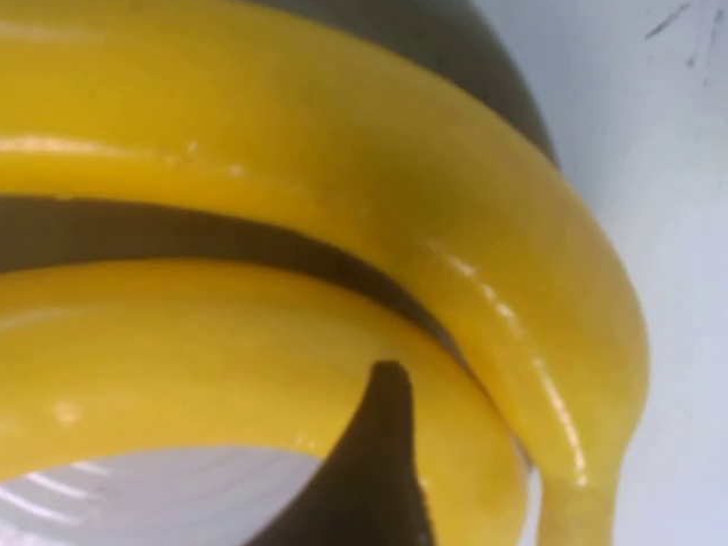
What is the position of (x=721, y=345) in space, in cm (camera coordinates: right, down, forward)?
(11.2, 2.3, 21.9)

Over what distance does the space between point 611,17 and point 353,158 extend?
9.8 cm

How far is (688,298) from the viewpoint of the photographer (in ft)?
0.694

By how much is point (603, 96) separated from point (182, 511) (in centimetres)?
15.4

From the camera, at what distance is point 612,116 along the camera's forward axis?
0.188 meters

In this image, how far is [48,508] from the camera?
169 millimetres

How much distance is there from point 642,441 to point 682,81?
0.108 meters

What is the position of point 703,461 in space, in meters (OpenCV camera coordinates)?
(0.111, 0.062, 0.228)

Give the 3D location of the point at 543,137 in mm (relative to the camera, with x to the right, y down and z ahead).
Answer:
(46, -34, 178)

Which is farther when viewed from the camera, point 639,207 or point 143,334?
point 639,207

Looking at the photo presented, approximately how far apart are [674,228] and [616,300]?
68 mm

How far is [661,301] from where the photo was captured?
0.685 ft

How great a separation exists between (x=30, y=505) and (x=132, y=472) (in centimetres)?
2.4

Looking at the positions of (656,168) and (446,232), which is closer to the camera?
(446,232)

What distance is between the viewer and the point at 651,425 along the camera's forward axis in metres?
0.219

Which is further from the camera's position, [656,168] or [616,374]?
[656,168]

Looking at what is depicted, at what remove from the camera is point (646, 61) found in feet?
0.621

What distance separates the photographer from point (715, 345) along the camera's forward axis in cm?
21.9

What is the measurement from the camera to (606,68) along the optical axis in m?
0.185

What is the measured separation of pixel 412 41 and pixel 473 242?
55 mm

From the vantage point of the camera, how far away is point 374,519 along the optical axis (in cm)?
7.1
